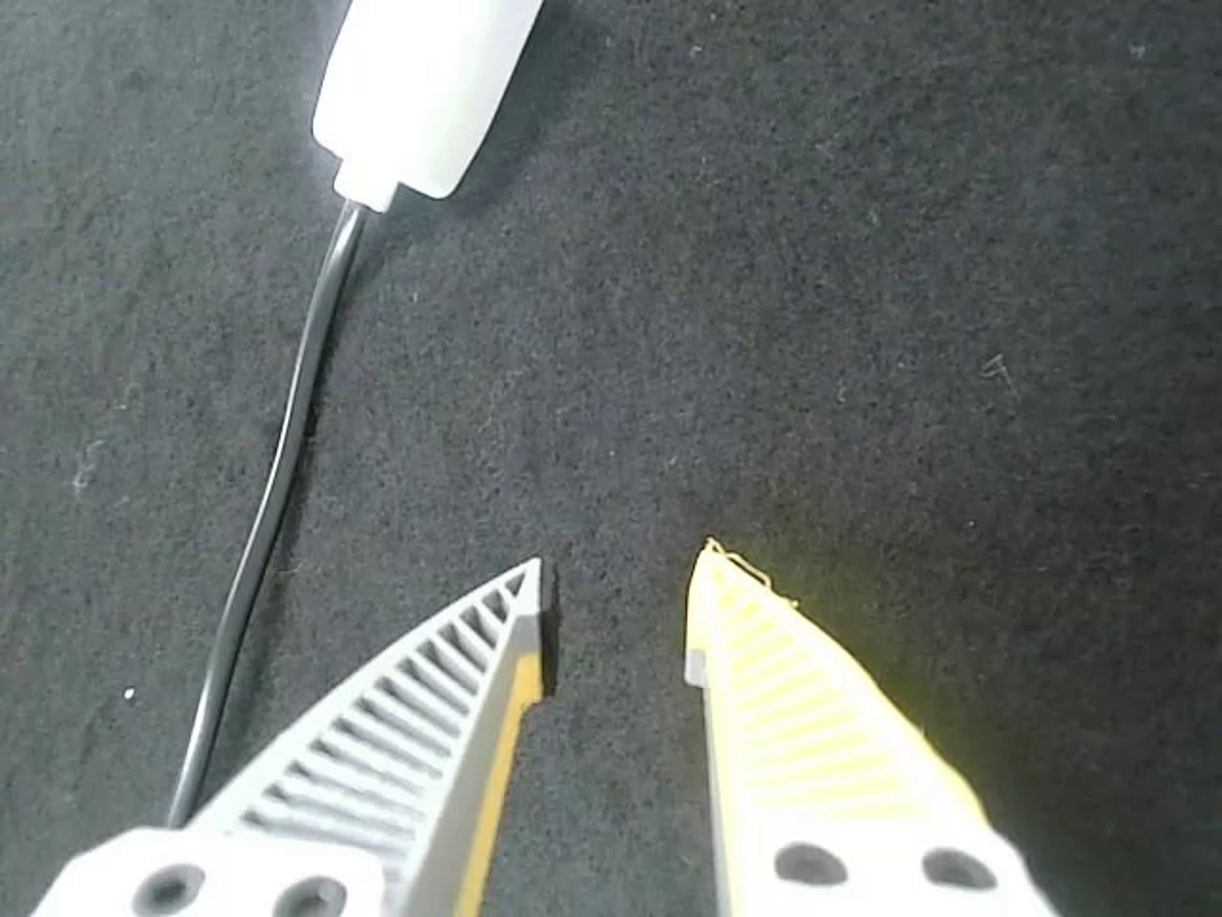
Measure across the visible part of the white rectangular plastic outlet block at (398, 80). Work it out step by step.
Physical size ≈ 3.4 cm
Opposite edges: (333, 53), (492, 119)
Size in pixels = √((492 − 333)² + (119 − 53)²) = 172 px
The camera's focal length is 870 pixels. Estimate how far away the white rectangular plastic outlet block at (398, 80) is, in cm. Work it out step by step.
Depth = focal length × physical size / size in pixels = 870 × 3.4 / 172 = 17.2 cm
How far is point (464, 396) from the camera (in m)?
0.17
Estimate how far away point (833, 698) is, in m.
0.10
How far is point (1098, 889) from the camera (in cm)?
12.4
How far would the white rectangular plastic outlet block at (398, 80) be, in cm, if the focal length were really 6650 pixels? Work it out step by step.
Depth = focal length × physical size / size in pixels = 6650 × 3.4 / 172 = 131.5 cm
